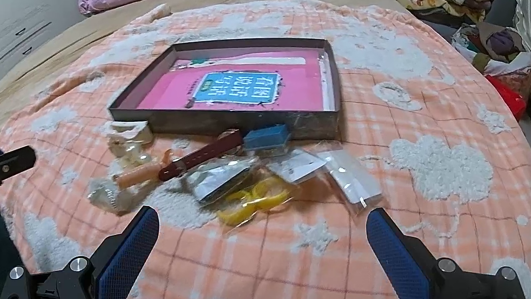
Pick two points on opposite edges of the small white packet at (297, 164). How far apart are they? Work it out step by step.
Actual size: about 4.2 cm
Opposite edges: (276, 174), (317, 156)
Apparent size = sqrt((317 - 276)^2 + (174 - 156)^2) = 45 px
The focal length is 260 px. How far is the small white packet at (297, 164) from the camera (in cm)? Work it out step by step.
Depth = focal length * actual size / apparent size = 260 * 4.2 / 45 = 24.3 cm
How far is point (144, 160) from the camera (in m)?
0.274
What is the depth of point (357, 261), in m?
0.190
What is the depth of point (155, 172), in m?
0.262
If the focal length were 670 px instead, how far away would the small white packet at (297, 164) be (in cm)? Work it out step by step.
Depth = focal length * actual size / apparent size = 670 * 4.2 / 45 = 62.5 cm
